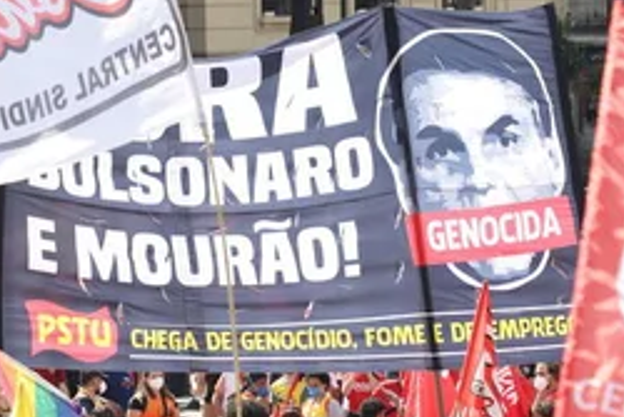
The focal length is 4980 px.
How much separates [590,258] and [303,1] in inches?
715

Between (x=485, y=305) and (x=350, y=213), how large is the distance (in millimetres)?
768

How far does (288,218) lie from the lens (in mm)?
19371

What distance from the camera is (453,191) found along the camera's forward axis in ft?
66.8

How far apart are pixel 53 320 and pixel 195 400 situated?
16.3 metres

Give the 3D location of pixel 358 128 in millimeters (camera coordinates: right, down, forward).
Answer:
(186, -321, 20034)

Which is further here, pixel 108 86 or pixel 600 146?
pixel 108 86

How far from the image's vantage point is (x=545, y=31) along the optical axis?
20945mm

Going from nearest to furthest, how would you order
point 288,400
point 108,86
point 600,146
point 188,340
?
point 600,146 → point 108,86 → point 188,340 → point 288,400

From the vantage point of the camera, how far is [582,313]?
27.0 feet

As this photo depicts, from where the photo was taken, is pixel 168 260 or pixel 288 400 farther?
pixel 288 400

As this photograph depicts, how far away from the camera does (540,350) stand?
68.3 feet

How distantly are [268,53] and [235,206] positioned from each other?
0.76 metres

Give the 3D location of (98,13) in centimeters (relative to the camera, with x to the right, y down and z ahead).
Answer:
(-68, -62, 1595)

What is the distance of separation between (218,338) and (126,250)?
549 millimetres

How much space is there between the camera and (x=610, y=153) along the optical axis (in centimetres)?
850

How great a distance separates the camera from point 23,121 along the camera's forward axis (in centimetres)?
1578

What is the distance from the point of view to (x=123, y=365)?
1876 cm

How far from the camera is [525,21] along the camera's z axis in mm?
20945

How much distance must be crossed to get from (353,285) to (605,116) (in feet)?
35.8

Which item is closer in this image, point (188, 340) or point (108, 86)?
point (108, 86)

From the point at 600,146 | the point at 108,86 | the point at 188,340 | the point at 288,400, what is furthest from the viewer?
the point at 288,400

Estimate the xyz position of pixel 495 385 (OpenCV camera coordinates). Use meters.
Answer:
(0.85, 0.82, 23.04)
